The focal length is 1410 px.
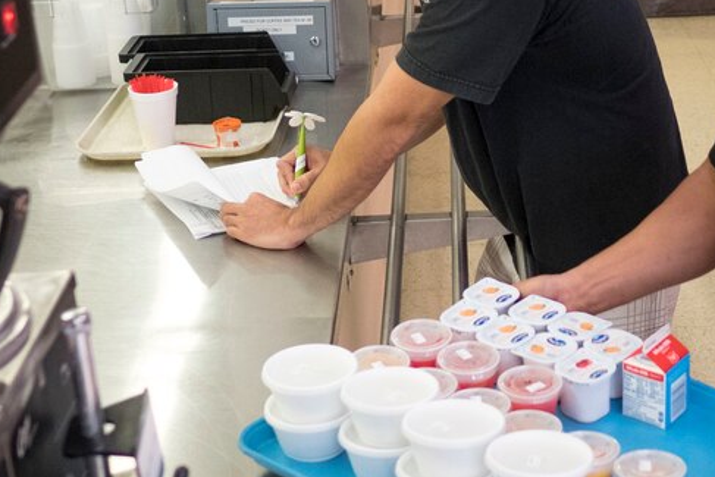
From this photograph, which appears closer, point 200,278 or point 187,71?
point 200,278

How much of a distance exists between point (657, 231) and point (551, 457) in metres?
0.61

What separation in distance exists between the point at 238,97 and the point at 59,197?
0.47m

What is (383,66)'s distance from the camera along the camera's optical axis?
156 inches

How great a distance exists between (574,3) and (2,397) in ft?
4.87

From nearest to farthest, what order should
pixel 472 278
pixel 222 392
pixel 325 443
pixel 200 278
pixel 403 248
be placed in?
1. pixel 325 443
2. pixel 222 392
3. pixel 200 278
4. pixel 403 248
5. pixel 472 278

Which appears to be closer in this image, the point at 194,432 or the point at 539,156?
the point at 194,432

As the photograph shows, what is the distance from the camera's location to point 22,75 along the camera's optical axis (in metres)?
1.05

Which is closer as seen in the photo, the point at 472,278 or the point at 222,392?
the point at 222,392

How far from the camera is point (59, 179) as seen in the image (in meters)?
2.64

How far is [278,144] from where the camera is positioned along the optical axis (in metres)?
2.76

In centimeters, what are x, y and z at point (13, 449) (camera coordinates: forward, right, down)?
(108, -26, 16)

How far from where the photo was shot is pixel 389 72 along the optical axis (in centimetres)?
226

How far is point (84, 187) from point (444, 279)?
2058mm

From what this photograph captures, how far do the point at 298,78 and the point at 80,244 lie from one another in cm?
93

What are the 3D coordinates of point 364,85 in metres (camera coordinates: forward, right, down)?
(3.11, 0.02, -0.34)

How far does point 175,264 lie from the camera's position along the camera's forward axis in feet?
7.52

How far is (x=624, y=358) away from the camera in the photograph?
1.67m

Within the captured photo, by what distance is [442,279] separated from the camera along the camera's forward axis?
177 inches

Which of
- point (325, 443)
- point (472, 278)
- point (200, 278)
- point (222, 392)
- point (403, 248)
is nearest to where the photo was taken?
point (325, 443)

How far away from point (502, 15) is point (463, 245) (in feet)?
2.49

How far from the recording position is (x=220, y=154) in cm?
268

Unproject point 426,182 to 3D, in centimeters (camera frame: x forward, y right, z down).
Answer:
(522, 26, -21)
